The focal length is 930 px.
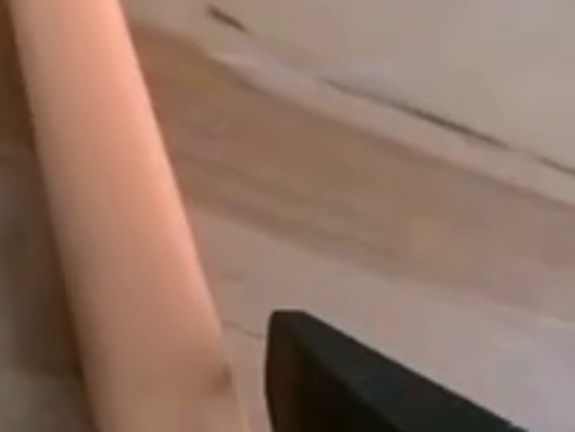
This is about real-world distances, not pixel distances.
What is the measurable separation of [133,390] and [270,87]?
0.043 metres

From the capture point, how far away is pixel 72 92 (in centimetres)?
10.9

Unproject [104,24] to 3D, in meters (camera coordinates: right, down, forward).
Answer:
(-0.022, -0.023, 0.109)

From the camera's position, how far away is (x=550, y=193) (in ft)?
0.473

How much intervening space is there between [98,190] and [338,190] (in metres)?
0.036

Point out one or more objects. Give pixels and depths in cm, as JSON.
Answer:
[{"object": "fork", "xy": [110, 250], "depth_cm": 11.3}]

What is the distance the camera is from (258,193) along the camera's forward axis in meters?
0.129

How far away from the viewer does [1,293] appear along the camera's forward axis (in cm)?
12.0

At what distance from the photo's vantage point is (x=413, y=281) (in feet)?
0.460

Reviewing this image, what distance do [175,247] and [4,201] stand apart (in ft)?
0.076

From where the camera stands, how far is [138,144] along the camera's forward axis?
113 millimetres

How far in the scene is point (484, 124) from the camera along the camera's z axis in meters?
0.138

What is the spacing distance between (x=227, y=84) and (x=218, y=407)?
0.042 m

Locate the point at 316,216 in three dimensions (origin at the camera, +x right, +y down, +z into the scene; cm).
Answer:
(0.3, 0.0, 13.2)

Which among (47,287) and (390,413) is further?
(47,287)

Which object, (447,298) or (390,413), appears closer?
(390,413)

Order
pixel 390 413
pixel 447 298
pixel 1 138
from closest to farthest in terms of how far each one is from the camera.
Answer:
pixel 390 413
pixel 1 138
pixel 447 298

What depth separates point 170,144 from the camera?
12.3 centimetres
